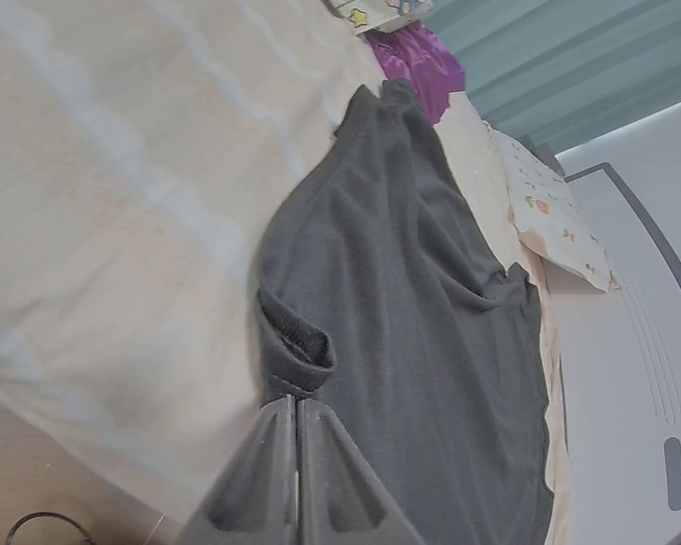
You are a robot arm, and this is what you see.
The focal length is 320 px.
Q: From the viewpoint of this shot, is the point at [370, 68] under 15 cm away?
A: No
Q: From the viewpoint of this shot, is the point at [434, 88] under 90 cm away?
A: Yes
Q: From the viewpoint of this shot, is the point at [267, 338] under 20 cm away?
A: Yes
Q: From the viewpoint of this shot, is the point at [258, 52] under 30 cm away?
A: Yes
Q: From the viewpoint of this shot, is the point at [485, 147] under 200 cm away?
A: Yes
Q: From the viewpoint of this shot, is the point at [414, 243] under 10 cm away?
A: No
